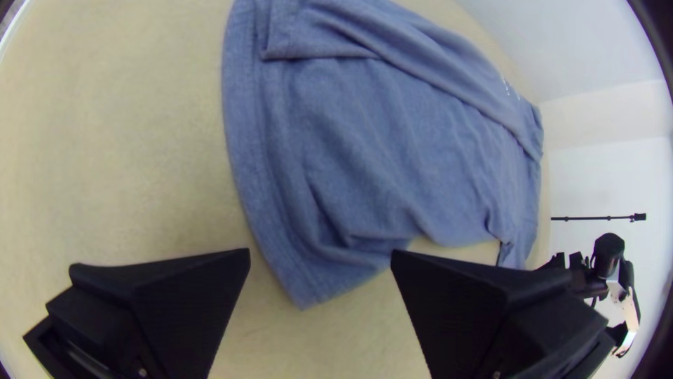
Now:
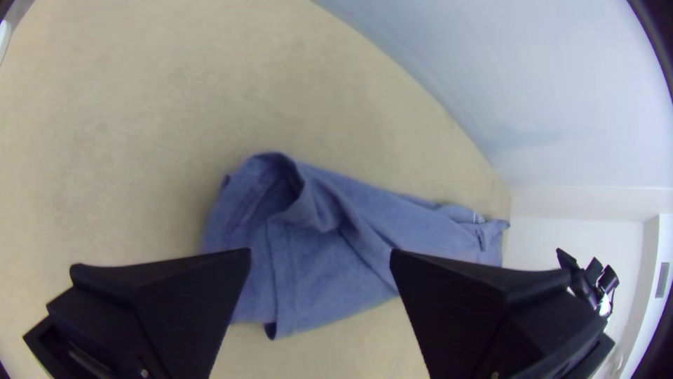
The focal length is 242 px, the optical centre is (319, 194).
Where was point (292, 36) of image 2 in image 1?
out of view
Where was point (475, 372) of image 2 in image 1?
on the gripper
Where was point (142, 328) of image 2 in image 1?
on the gripper
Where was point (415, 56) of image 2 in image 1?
out of view
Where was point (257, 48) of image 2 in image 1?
out of view
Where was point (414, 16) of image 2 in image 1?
out of view
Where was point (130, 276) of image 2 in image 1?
on the gripper
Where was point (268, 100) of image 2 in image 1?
out of view
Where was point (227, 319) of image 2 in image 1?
on the gripper
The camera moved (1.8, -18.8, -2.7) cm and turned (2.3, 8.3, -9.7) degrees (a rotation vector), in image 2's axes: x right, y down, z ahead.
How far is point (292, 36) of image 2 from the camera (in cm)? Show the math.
In image 1: out of view, so can't triangulate
Depth by eye ≈ 19.2 cm
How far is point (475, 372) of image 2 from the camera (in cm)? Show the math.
In image 1: it moves with the camera, so can't triangulate
Depth by eye ≈ 4.4 cm
